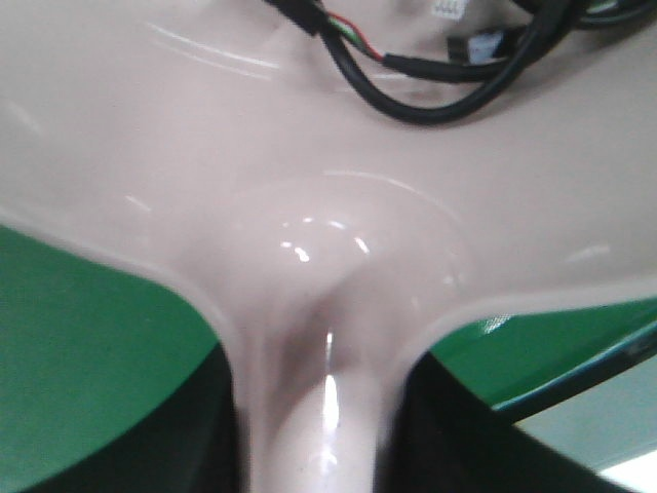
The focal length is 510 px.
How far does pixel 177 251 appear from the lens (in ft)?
0.441

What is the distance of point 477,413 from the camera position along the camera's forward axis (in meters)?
0.077

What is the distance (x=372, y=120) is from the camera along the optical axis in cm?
13.8

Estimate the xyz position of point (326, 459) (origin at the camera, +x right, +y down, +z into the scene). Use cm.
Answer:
(0.2, 3.9, 8.5)

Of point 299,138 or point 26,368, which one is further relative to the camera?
point 26,368

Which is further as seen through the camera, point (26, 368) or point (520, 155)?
point (26, 368)

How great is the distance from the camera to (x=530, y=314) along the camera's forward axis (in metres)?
0.194

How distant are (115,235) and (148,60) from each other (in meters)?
0.049

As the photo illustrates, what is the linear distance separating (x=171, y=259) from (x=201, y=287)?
11 millimetres

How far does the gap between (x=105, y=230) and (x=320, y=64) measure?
76 mm

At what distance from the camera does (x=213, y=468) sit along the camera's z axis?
65mm

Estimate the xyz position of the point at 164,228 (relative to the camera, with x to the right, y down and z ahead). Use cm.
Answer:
(-3.8, 0.1, 13.1)

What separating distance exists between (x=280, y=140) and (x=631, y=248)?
0.291ft

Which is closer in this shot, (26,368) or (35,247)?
(35,247)

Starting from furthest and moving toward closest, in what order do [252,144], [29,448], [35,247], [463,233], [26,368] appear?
[29,448] → [26,368] → [35,247] → [252,144] → [463,233]

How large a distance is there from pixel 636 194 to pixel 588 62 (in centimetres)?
3.8

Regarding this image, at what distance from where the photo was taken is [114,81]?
5.23 inches

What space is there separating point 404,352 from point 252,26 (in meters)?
0.097

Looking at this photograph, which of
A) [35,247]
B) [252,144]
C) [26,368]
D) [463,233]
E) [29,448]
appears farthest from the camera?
[29,448]

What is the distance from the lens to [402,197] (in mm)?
128

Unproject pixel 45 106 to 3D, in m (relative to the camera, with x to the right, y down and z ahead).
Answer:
(-0.064, -0.029, 0.123)

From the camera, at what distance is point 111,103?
0.130 meters

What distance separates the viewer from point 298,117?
14.0 centimetres
